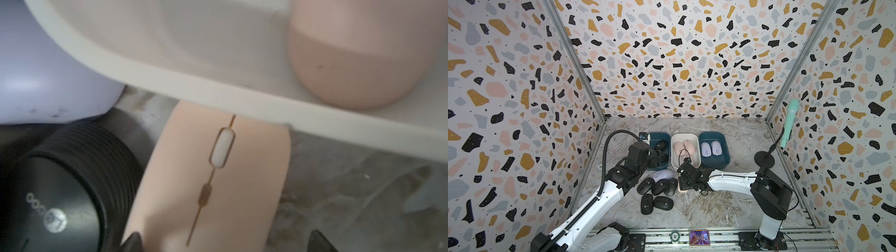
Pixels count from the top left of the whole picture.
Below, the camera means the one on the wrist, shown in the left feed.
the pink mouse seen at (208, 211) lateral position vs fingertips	0.8 centimetres left.
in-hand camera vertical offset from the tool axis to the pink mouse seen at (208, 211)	1.4 centimetres up.
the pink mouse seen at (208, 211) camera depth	9.2 centimetres.
